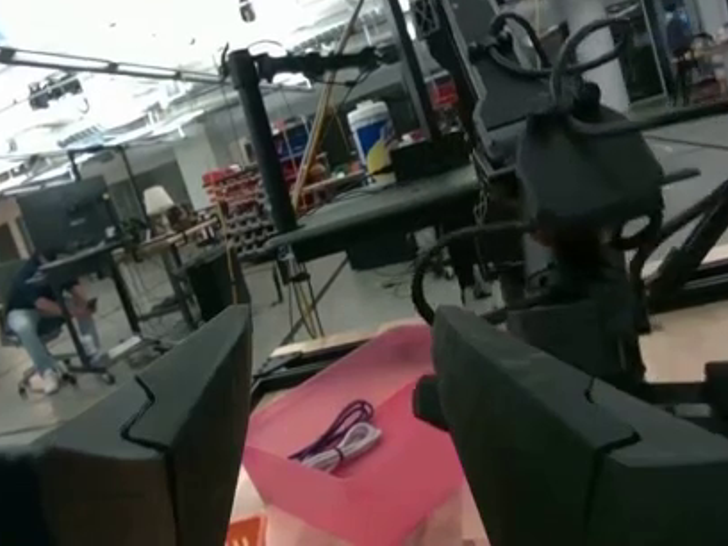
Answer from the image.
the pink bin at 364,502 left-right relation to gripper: right
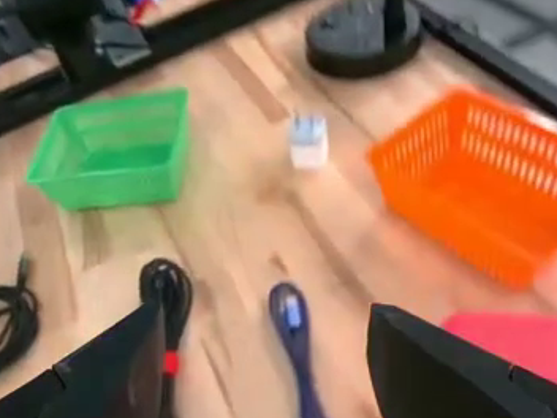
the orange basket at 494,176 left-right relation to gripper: right
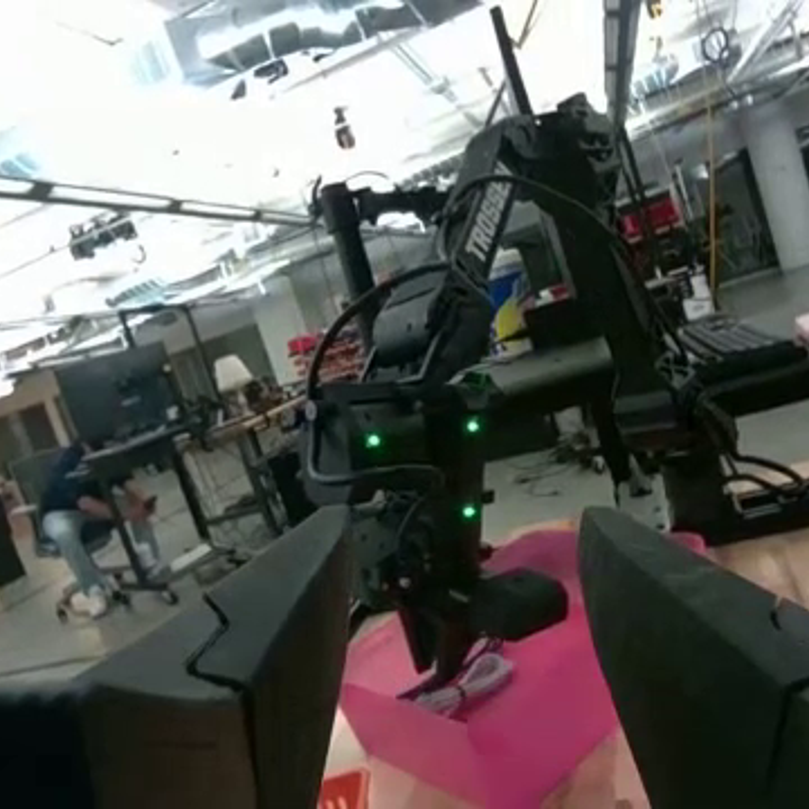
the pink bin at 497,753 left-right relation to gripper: right
